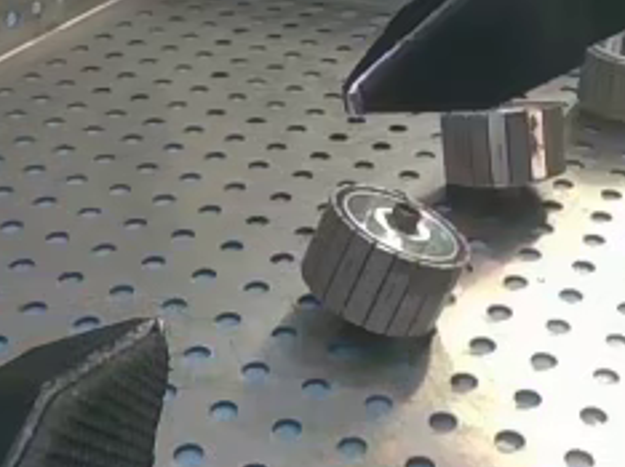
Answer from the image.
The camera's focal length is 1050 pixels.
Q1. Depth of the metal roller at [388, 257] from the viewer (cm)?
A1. 24.0 cm

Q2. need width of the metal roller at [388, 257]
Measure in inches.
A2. 1.3 in

